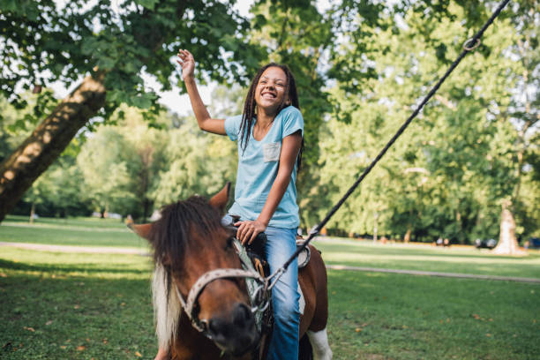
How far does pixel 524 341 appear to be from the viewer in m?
7.43

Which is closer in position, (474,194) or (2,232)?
(2,232)

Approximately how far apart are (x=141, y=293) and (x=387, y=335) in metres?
5.94

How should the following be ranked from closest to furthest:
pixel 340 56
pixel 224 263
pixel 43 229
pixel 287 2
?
pixel 224 263, pixel 287 2, pixel 340 56, pixel 43 229

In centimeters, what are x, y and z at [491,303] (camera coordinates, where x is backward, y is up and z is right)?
(-1116, -336, 601)

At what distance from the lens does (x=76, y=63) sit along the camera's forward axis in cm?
746

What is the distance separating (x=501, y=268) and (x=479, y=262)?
4140 millimetres

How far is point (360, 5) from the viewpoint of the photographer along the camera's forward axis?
32.8 ft

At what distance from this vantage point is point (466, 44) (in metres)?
2.49

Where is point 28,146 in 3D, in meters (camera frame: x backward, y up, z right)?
(-8.11, 0.65, -4.75)

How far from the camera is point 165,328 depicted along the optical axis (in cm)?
227

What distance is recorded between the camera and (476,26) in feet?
35.8

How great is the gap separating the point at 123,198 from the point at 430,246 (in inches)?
1471

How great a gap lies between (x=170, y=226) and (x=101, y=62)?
5.19 metres

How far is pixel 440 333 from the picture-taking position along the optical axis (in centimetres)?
792

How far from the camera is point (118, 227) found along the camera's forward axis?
4897 centimetres

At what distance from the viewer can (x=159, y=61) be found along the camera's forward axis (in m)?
9.56

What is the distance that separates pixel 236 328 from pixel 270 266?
0.90 meters

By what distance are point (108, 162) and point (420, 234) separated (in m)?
44.5

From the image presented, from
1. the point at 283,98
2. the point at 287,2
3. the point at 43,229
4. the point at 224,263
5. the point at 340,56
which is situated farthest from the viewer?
the point at 43,229

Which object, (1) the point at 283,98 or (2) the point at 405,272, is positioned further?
(2) the point at 405,272

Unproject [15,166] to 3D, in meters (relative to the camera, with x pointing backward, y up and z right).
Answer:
(-8.05, 0.27, -4.97)

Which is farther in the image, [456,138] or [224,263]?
[456,138]
